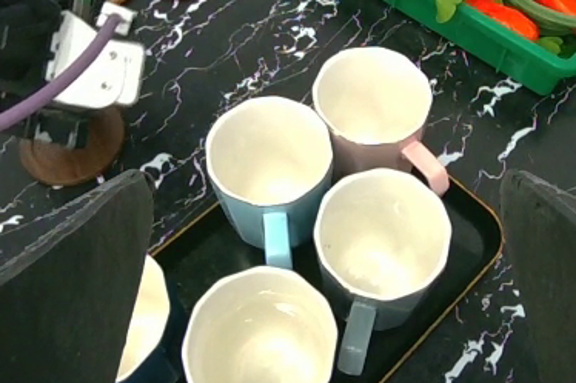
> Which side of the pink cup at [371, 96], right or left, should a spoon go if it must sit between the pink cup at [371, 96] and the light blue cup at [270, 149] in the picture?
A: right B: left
B
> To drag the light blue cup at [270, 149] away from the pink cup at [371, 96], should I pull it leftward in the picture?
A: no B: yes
B
